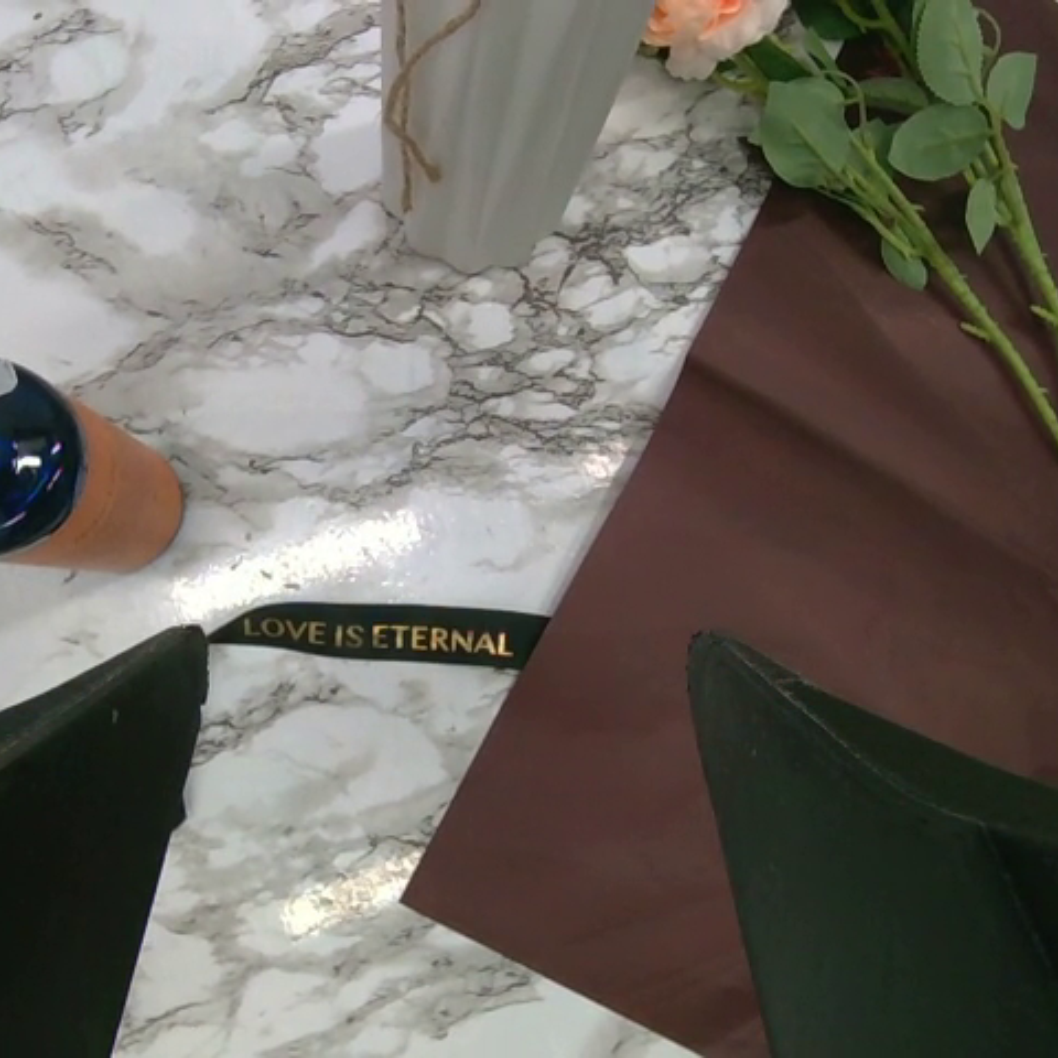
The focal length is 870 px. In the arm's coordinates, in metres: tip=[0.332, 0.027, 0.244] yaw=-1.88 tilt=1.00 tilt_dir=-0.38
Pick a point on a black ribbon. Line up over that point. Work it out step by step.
Black ribbon: pixel (333, 629)
Spot straight below the gripper: (411, 645)
Gap right in the picture ≈ -0.032 m
Gap up in the picture ≈ 0.006 m
Picture right, in the arm's axes = (cos(yaw), sin(yaw)) = (cos(-1.88), sin(-1.88)) = (-0.304, -0.953)
Picture up, in the arm's axes = (-sin(yaw), cos(yaw)) = (0.953, -0.304)
Move = gap right · picture right + gap up · picture up = -0.032 · (-0.304, -0.953) + 0.006 · (0.953, -0.304) = (0.015, 0.029) m
Target = tip + move = (0.332, 0.027) + (0.015, 0.029) = (0.347, 0.056) m
Length of the move = √(0.015² + 0.029²) = 0.033 m
Already lined up (within 0.02 m)? 0.033 ≥ 0.02, so no
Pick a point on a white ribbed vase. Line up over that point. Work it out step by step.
White ribbed vase: pixel (514, 93)
Spot straight below the gripper: (411, 645)
Gap right in the picture ≈ 0.026 m
Gap up in the picture ≈ 0.158 m
Picture right, in the arm's axes = (cos(yaw), sin(yaw)) = (cos(-1.88), sin(-1.88)) = (-0.304, -0.953)
Picture up, in the arm's axes = (-sin(yaw), cos(yaw)) = (0.953, -0.304)
Move = gap right · picture right + gap up · picture up = 0.026 · (-0.304, -0.953) + 0.158 · (0.953, -0.304) = (0.143, -0.073) m
Target = tip + move = (0.332, 0.027) + (0.143, -0.073) = (0.475, -0.046) m
Length of the move = √(0.143² + (-0.073)²) = 0.161 m
Already lined up (within 0.02 m)? 0.161 ≥ 0.02, so no
